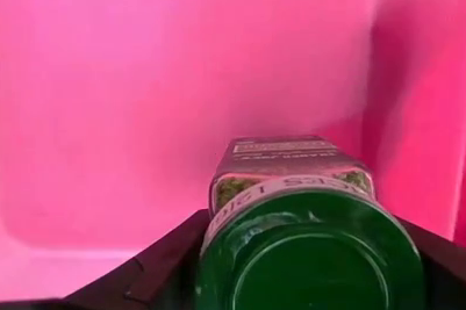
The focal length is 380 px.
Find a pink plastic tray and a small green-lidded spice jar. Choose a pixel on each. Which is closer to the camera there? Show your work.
Pink plastic tray: pixel (81, 65), depth ≈ 16.5 cm
Small green-lidded spice jar: pixel (312, 275), depth ≈ 7.0 cm
Depths: 7.0 < 16.5
Answer: small green-lidded spice jar
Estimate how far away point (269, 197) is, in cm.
7.3
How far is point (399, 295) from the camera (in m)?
0.07
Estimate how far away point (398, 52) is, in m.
0.15
